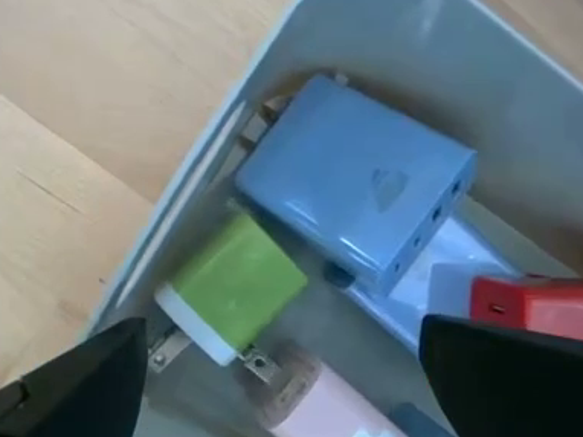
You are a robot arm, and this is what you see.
(1) Check whether the width of the blue block @ (x=353, y=171) is under 13 cm. Return a boolean.
Solution: True
